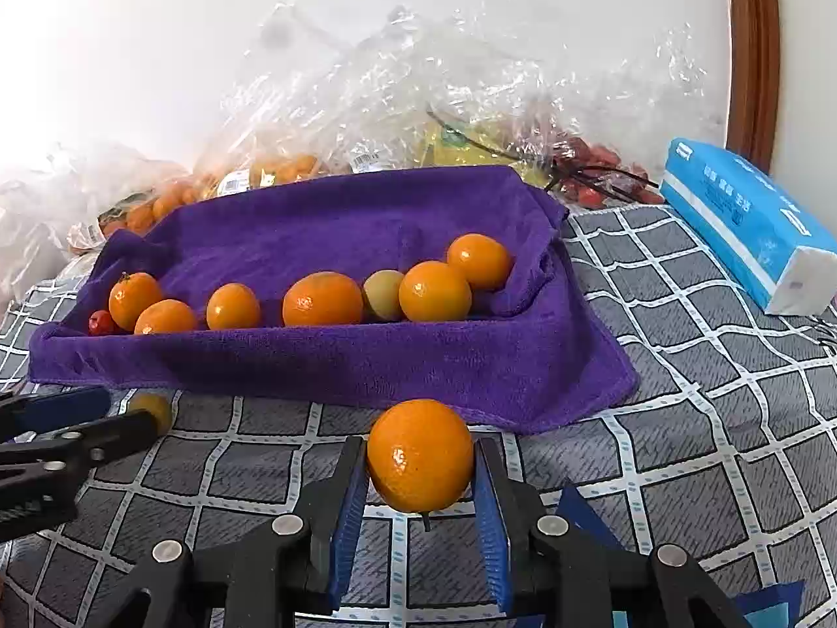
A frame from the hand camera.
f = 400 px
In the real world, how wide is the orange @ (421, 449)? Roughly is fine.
approximately 3 centimetres

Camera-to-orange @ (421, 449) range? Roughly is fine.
approximately 10 centimetres

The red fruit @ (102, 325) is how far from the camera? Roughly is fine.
approximately 22 centimetres

